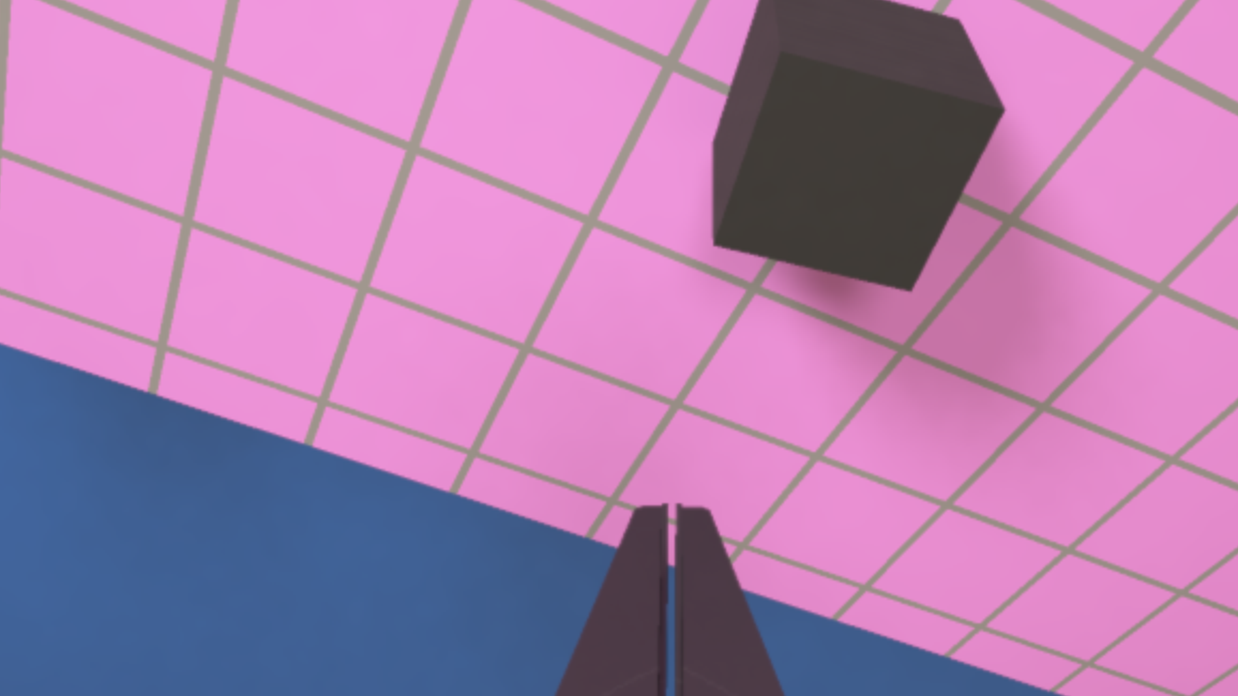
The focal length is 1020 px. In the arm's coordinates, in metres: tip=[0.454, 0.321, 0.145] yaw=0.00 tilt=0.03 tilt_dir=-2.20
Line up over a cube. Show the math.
Cube: pixel (849, 131)
Where the gripper would land: (687, 68)
Error right in the picture ≈ 0.029 m
Error up in the picture ≈ 0.006 m (measured in the arm's xy plane; from this camera angle, the point appears below the landing spot)
Picture right, in the arm's axes = (cos(yaw), sin(yaw)) = (cos(0.00), sin(0.00)) = (1.000, 0.000)
Picture up, in the arm's axes = (-sin(yaw), cos(yaw)) = (0.000, 1.000)
Move = error right * picture right + error up * picture up = 0.029 * (1.000, 0.000) + 0.006 * (0.000, 1.000) = (0.029, 0.006) m
New position = tip + move = (0.454, 0.321) + (0.029, 0.006) = (0.483, 0.327) m
Distance to move = sqrt(0.029^2 + 0.006^2) = 0.030 m
Already lined up (within 0.02 m)? 0.030 >= 0.02, so no
